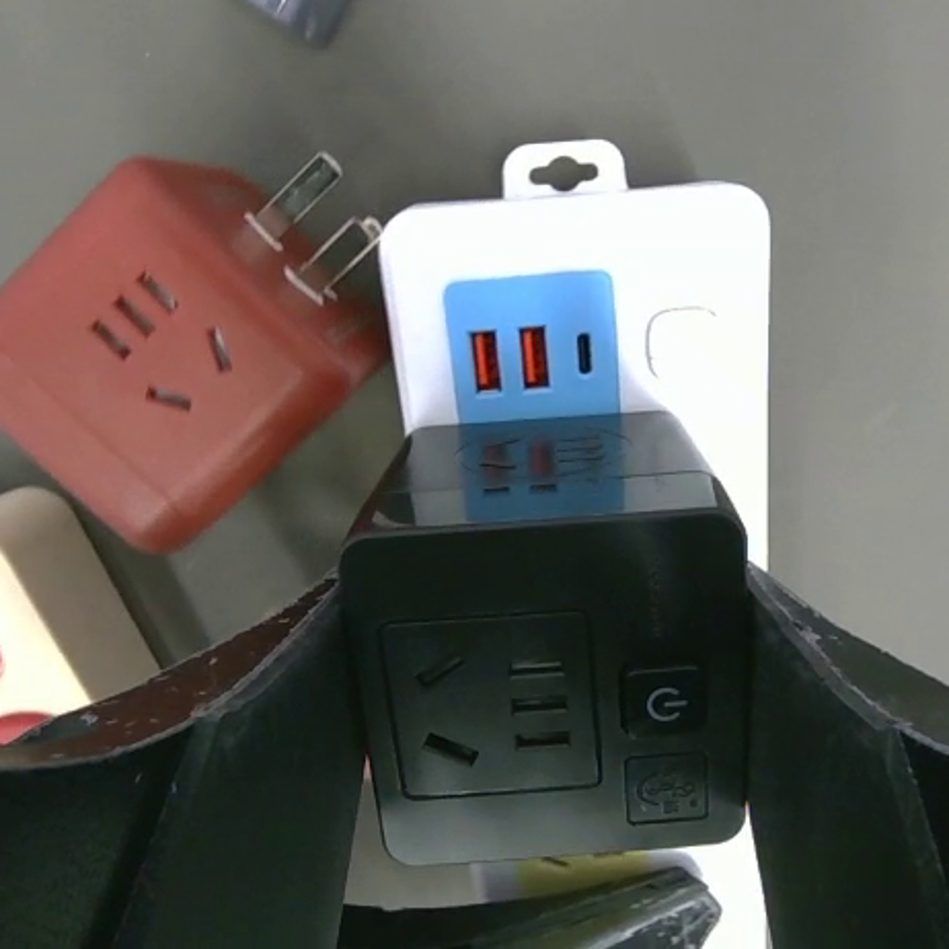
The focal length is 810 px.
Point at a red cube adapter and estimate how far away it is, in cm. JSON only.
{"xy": [146, 374], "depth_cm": 14.9}
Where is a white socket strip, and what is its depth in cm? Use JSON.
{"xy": [711, 272], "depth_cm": 15.8}
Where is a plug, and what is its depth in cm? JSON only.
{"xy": [537, 682], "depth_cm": 11.7}
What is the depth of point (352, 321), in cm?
17.2
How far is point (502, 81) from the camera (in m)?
0.189
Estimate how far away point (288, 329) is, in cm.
14.8
